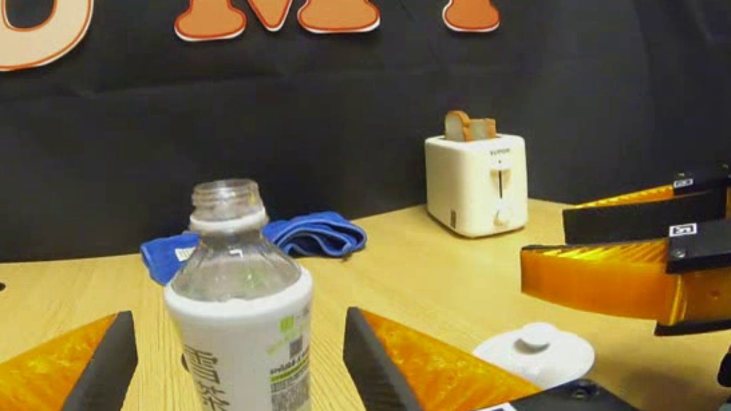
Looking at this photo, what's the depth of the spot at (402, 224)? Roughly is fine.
Approximately 30 in.
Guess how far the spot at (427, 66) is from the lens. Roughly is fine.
Approximately 29 in.
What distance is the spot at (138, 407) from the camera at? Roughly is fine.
Approximately 10 in.
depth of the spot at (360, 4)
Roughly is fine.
Approximately 26 in.
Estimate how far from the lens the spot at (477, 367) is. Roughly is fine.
Approximately 5 in.
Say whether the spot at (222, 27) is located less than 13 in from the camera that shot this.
No.
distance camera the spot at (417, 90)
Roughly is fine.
Approximately 29 in.
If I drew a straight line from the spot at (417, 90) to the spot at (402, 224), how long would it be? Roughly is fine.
Approximately 10 in.
